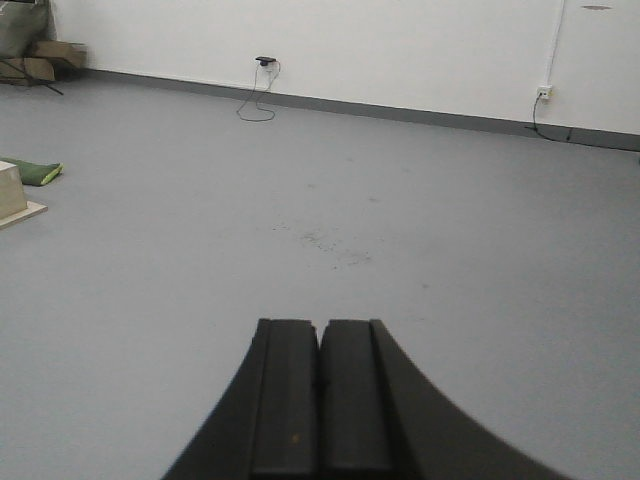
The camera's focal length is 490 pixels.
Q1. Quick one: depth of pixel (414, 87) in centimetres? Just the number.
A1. 354

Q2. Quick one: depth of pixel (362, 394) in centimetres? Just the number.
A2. 12

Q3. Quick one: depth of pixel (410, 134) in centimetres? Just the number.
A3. 335

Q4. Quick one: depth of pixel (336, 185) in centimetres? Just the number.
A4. 257

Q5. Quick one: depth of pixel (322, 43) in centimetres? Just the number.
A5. 372

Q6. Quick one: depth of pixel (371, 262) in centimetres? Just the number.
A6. 189

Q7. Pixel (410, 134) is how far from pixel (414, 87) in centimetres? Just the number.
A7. 42

